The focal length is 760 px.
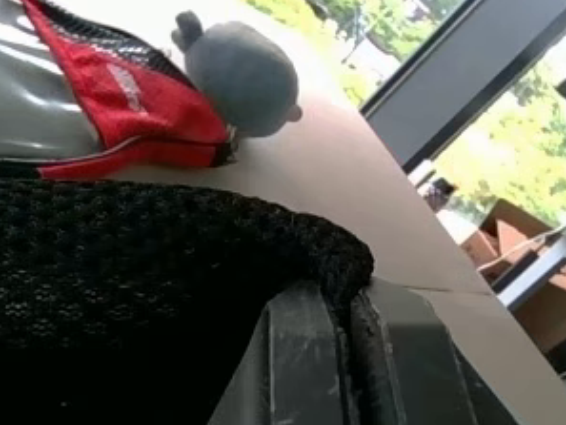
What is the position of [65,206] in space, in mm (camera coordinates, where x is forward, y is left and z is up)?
(111, 31, 1)

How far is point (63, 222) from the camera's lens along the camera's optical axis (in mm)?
107

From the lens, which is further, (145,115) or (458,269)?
(458,269)

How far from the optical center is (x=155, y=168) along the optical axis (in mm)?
400

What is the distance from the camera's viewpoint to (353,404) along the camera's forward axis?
0.233 ft

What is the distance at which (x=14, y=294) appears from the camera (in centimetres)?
9.7

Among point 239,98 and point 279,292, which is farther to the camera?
point 239,98

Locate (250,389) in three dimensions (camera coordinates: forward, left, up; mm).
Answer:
(70, 3, -16)

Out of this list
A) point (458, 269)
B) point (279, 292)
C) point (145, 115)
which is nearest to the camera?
point (279, 292)

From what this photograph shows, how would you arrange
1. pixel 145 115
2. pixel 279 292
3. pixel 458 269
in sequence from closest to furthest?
1. pixel 279 292
2. pixel 145 115
3. pixel 458 269

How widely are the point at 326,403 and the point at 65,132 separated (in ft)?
0.976

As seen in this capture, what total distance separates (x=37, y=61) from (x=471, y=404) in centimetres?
33.7

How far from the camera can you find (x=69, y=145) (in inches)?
13.30

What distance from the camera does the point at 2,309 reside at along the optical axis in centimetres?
9.4

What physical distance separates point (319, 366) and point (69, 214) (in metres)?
0.053

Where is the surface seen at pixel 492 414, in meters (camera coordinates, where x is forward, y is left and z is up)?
(0.069, -0.019, -0.019)

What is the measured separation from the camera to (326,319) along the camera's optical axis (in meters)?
0.082

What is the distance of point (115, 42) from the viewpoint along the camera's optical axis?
0.436m

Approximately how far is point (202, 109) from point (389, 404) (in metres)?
0.382

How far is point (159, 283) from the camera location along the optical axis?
9.9 cm

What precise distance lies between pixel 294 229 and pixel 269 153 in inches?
17.13

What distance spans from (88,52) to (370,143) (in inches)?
15.41
